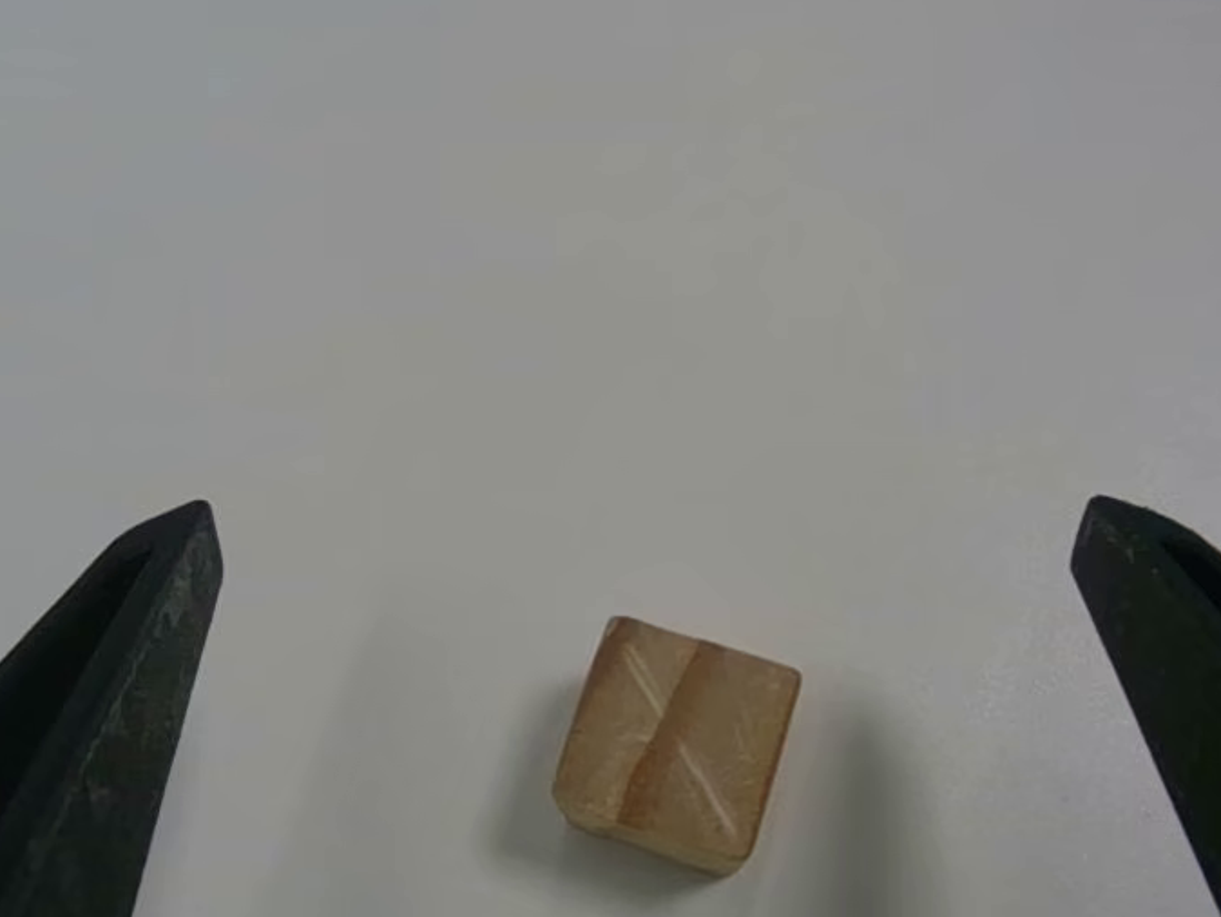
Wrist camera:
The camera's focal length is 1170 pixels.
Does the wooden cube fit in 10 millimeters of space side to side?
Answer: Nope
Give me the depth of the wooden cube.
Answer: Approximately 145 millimeters
